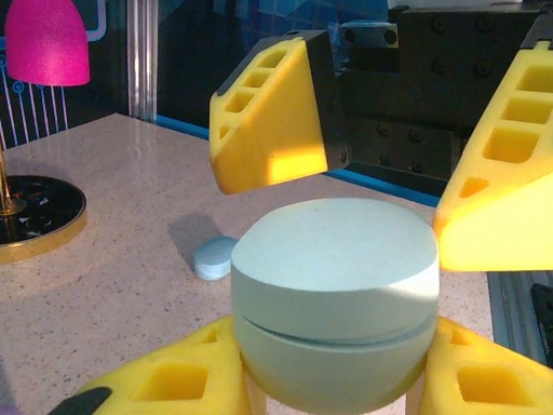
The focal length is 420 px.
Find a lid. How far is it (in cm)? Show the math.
Location: (337, 270)
Opposite edges: (231, 270), (437, 270)
Size in the image = 437 - 231 = 206 px
Actual size ≈ 3.5 cm
Distance = focal length × actual size / size in the image = 420 × 3.5 / 206 = 7.1 cm
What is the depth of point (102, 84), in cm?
75.3
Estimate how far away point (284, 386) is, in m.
0.070
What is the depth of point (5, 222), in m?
0.436
